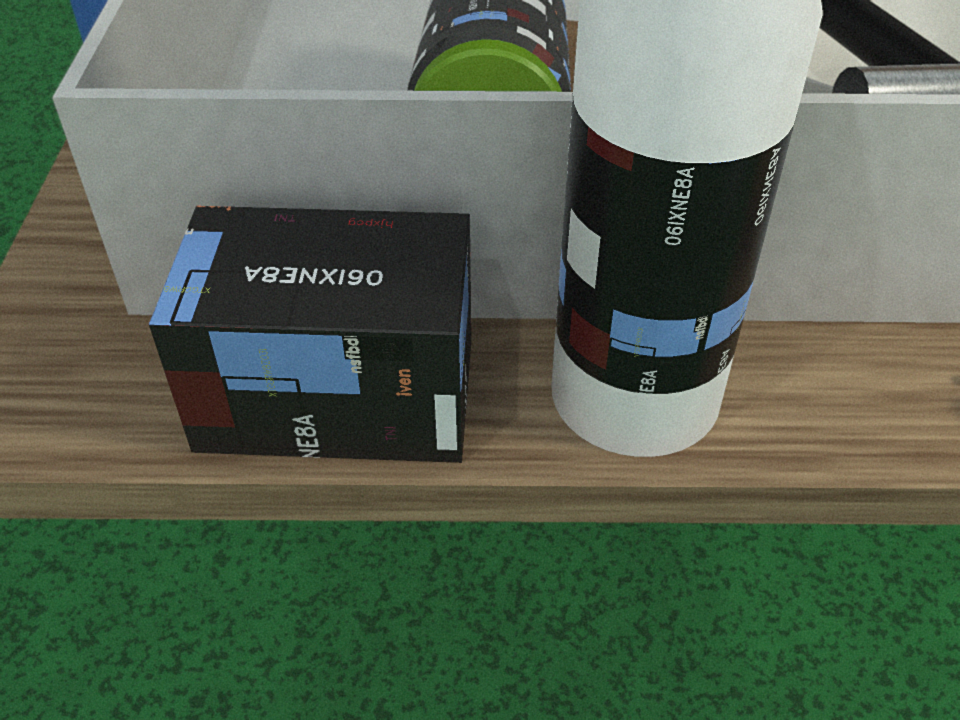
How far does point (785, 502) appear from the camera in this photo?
0.43m

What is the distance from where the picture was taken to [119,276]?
471 mm

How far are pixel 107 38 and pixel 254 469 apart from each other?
0.20m

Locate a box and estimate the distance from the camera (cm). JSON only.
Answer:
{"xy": [319, 333], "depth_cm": 37.3}

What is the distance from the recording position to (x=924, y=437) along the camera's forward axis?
435 mm

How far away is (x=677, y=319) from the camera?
369 millimetres

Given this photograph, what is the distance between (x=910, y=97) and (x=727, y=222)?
0.402ft

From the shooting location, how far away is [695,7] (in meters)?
0.29

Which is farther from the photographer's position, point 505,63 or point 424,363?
point 505,63

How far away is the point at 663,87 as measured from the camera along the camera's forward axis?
303 millimetres

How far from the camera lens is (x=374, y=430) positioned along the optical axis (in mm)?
412

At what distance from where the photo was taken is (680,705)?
1255mm

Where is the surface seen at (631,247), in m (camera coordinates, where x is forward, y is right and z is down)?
(0.350, 0.053, -0.039)

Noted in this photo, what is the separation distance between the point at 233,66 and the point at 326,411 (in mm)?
332

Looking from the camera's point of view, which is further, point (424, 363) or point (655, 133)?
point (424, 363)

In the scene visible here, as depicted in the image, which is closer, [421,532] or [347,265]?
[347,265]

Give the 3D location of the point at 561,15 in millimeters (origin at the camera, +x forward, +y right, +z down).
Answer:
(520, 42, -178)

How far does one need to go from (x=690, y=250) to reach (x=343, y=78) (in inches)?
14.07
